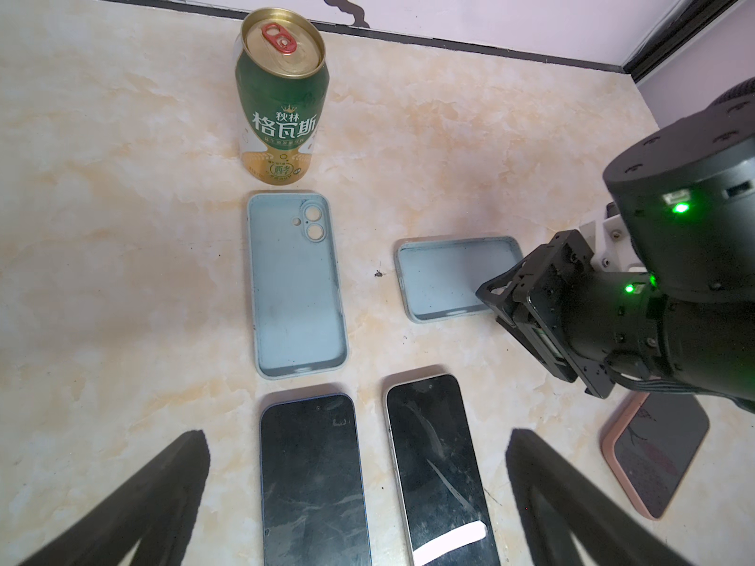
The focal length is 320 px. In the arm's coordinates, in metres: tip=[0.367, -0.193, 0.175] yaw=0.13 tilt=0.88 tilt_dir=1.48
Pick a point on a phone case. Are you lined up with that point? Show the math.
Phone case: at (296, 297)
Spot straight below the gripper: (298, 426)
Offset right in the picture ~ -0.007 m
Offset up in the picture ~ 0.093 m
Picture right, in the arm's axes = (cos(yaw), sin(yaw)) = (cos(0.13), sin(0.13)) = (0.992, 0.130)
Picture up, in the arm's axes = (-sin(yaw), cos(yaw)) = (-0.130, 0.992)
Move = offset right * picture right + offset up * picture up = -0.007 * (0.992, 0.130) + 0.093 * (-0.130, 0.992) = (-0.019, 0.091) m
Goal = tip + move = (0.367, -0.193) + (-0.019, 0.091) = (0.348, -0.102) m
Length of the move = sqrt((-0.019)**2 + 0.091**2) = 0.093 m
Lined up (within 0.02 m)? 0.093 >= 0.02, so no
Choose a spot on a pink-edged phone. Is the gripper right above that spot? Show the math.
Pink-edged phone: at (654, 437)
Spot straight below the gripper: (298, 426)
Offset right in the picture ~ 0.356 m
Offset up in the picture ~ -0.018 m
Picture right, in the arm's axes = (cos(yaw), sin(yaw)) = (cos(0.13), sin(0.13)) = (0.992, 0.130)
Picture up, in the arm's axes = (-sin(yaw), cos(yaw)) = (-0.130, 0.992)
Move = offset right * picture right + offset up * picture up = 0.356 * (0.992, 0.130) + (-0.018) * (-0.130, 0.992) = (0.355, 0.028) m
Goal = tip + move = (0.367, -0.193) + (0.355, 0.028) = (0.722, -0.165) m
Length of the move = sqrt(0.355**2 + 0.028**2) = 0.356 m
Lined up (within 0.02 m)? 0.356 >= 0.02, so no
